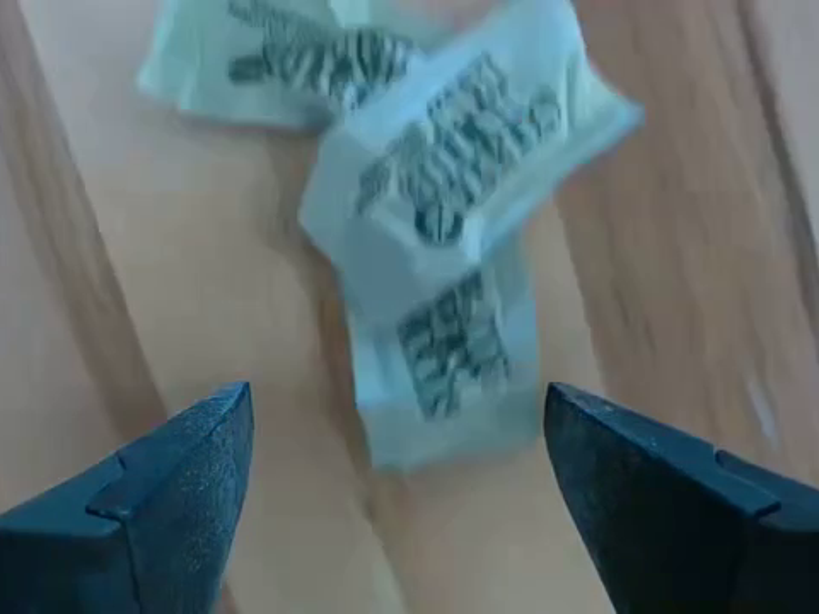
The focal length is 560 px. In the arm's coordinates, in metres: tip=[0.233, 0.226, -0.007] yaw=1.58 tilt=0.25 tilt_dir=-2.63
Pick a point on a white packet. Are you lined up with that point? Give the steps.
White packet: pixel (444, 159)
Where the gripper would land: (405, 405)
Offset right in the picture ≈ 0.006 m
Offset up in the picture ≈ 0.046 m
Picture right, in the arm's axes = (cos(yaw), sin(yaw)) = (cos(1.58), sin(1.58)) = (-0.009, 1.000)
Picture up, in the arm's axes = (-sin(yaw), cos(yaw)) = (-1.000, -0.009)
Move = offset right · picture right + offset up · picture up = 0.006 · (-0.009, 1.000) + 0.046 · (-1.000, -0.009) = (-0.046, 0.006) m
New position = tip + move = (0.233, 0.226) + (-0.046, 0.006) = (0.187, 0.232) m
Length of the move = √((-0.046)² + 0.006²) = 0.046 m
Lined up (within 0.02 m)? 0.046 ≥ 0.02, so no
